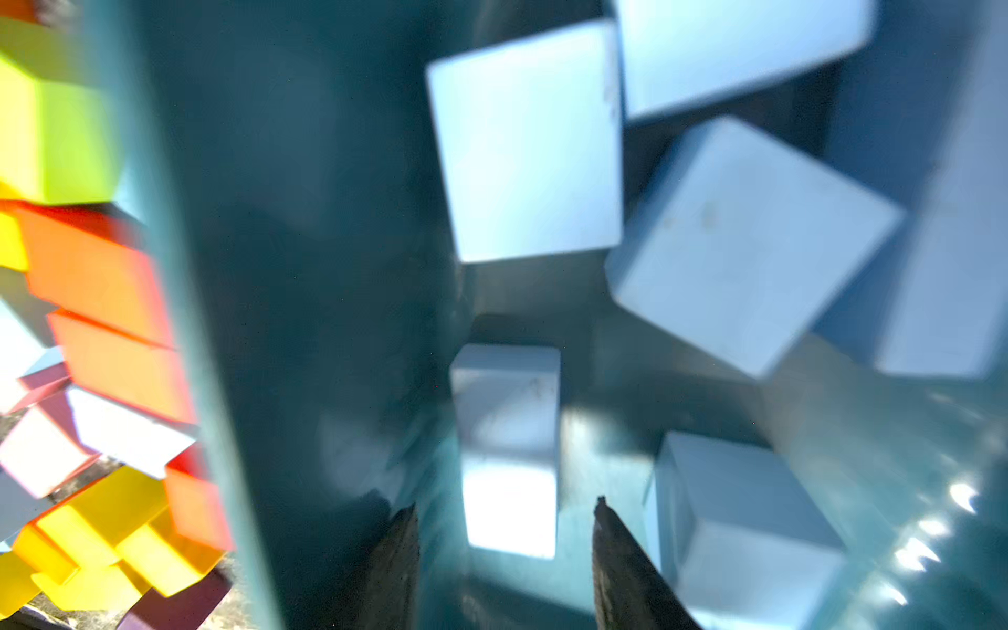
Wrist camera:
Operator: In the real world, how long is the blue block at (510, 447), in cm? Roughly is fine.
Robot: Roughly 6 centimetres at its longest.
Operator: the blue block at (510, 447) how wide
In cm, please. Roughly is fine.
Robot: 3 centimetres, roughly.
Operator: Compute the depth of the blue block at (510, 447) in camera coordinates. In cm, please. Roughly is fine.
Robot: Approximately 10 centimetres.
